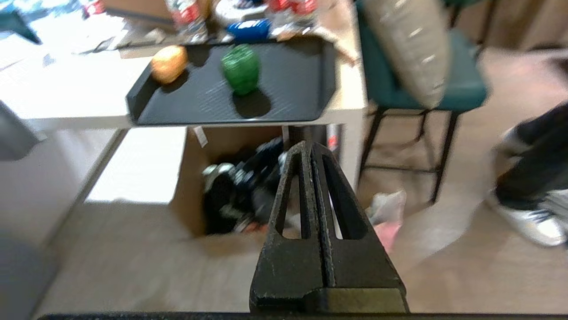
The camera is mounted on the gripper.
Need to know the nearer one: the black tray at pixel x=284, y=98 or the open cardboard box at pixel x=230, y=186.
The black tray is closer to the camera.
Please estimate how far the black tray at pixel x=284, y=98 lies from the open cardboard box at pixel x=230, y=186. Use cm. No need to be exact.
Roughly 76 centimeters.
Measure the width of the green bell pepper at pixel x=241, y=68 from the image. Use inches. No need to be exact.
3 inches, roughly.
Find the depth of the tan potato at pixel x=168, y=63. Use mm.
Its depth is about 617 millimeters.
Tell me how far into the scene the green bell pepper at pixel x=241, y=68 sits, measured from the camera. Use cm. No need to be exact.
It's 53 centimeters away.
